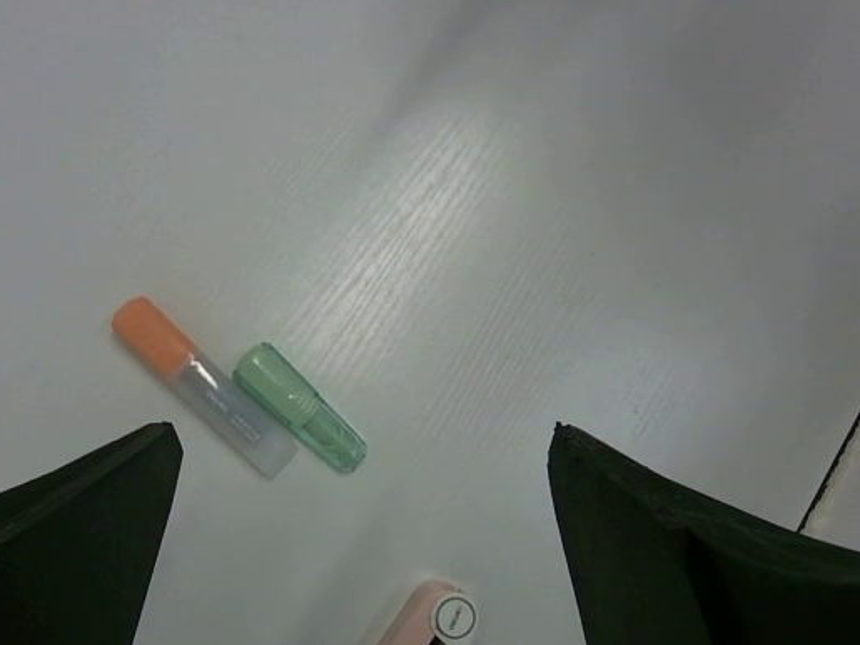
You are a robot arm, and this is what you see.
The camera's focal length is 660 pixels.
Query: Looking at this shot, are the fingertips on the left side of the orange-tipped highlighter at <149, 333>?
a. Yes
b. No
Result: b. No
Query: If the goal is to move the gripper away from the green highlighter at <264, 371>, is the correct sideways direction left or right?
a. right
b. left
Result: a. right
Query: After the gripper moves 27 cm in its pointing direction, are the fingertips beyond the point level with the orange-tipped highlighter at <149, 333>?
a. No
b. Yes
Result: b. Yes
